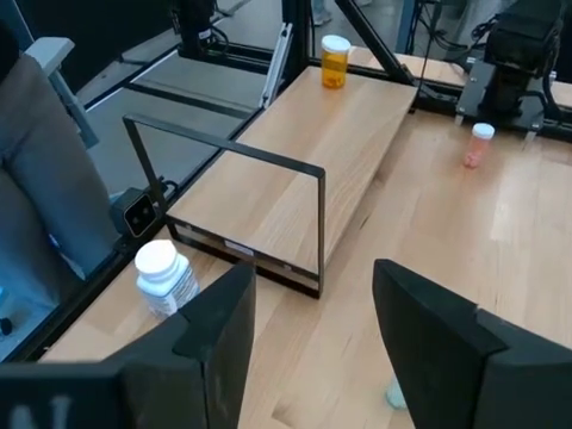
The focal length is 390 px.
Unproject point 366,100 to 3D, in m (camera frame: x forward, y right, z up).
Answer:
(0.612, 0.128, 0.181)

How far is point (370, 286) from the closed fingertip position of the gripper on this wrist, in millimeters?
338

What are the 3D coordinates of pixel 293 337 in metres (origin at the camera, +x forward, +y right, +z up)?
(0.394, 0.008, -0.126)

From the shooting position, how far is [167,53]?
2.878m

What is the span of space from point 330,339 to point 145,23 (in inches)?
130.05

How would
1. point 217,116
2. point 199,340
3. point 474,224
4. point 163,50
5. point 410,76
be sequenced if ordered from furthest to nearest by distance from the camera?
point 163,50
point 217,116
point 410,76
point 474,224
point 199,340

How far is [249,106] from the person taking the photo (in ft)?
7.516

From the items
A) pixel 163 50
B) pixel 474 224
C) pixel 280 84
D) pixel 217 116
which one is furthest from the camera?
pixel 163 50

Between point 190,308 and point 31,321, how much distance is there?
161.2 centimetres

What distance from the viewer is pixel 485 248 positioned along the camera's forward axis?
1.510ft

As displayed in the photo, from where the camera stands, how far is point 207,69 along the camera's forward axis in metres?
2.655

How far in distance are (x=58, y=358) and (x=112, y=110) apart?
89.22 inches

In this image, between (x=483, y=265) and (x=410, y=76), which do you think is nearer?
(x=483, y=265)

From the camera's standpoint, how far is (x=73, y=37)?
246.0 cm

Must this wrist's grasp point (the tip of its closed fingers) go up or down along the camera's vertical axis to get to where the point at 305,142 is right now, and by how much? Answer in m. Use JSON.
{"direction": "up", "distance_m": 0.120}

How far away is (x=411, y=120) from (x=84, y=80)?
264.6 centimetres

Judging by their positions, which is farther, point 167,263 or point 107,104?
point 107,104

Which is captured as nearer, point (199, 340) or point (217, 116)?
point (199, 340)

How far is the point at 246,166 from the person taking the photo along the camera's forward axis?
1.690ft

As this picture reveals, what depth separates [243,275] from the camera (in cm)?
9.2

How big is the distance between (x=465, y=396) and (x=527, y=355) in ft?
0.047

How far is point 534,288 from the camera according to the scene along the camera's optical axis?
16.53 inches

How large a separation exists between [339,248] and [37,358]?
1.137 feet

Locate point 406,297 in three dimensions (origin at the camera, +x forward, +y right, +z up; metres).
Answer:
(0.086, 0.027, -0.018)

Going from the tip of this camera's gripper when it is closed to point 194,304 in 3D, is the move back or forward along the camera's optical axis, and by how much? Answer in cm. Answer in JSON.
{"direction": "back", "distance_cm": 3.3}

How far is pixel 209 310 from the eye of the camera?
7.3 cm

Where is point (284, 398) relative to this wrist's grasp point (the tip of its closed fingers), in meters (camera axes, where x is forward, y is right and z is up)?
(0.244, -0.012, -0.151)
